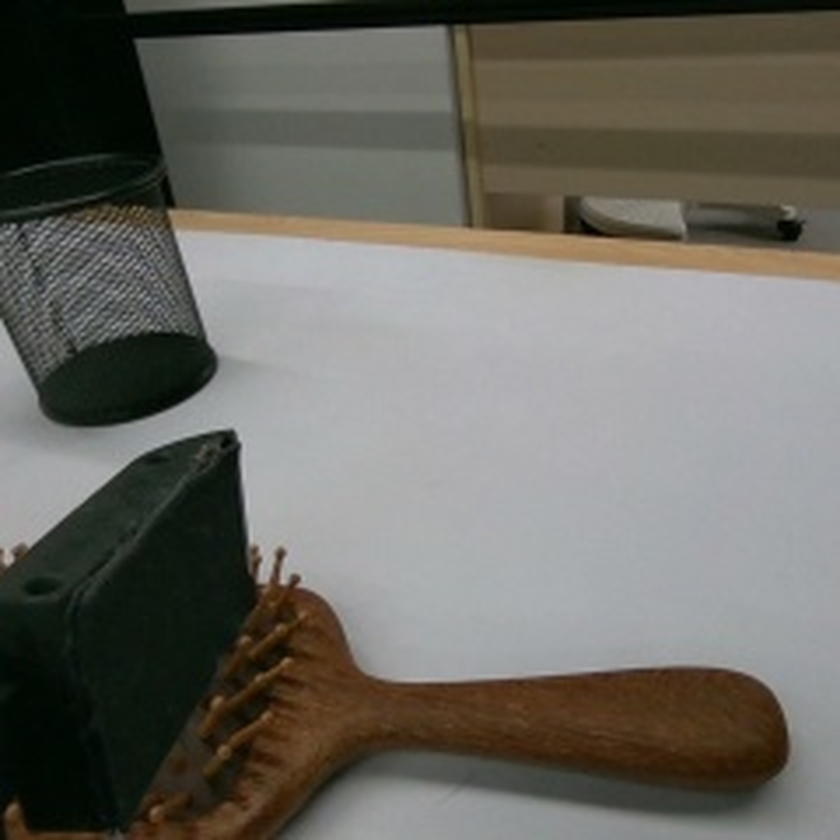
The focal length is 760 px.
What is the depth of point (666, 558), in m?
0.248
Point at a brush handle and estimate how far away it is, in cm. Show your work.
Position in the image: (684, 726)
Endpoints: (372, 729), (785, 729)
Apparent span = 785 - 372 = 413 px
Physical span ≈ 9.9 cm
Depth = focal length · physical span / apparent span = 760 · 9.9 / 413 = 18.2 cm
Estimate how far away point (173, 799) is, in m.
0.169
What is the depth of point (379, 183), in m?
1.649
